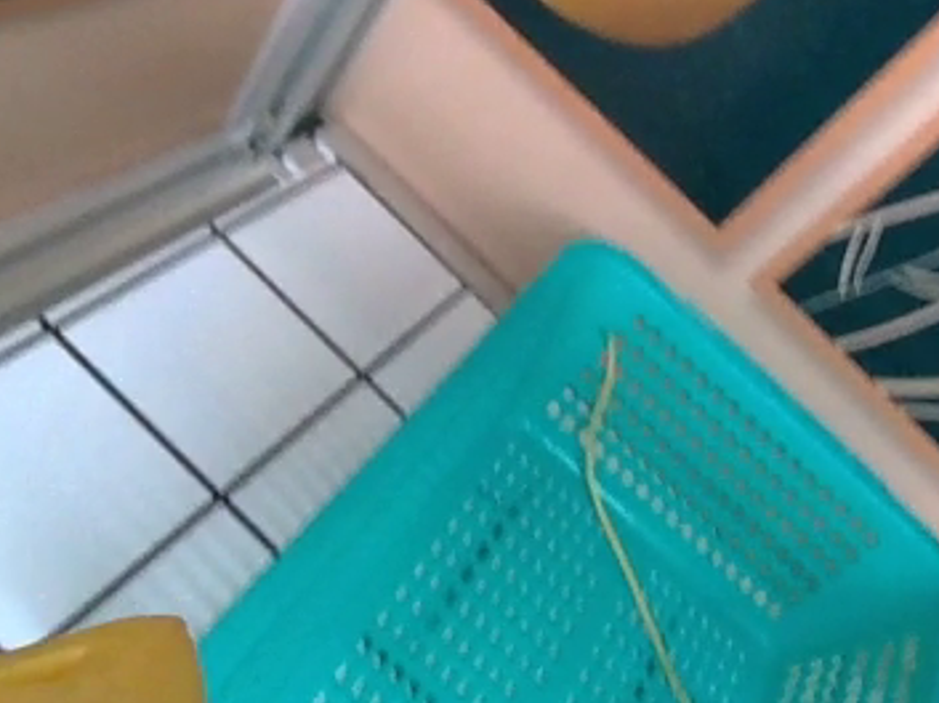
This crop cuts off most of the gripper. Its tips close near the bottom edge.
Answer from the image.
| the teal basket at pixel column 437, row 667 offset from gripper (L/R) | left 0.070 m |
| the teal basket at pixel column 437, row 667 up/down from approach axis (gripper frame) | down 0.267 m |
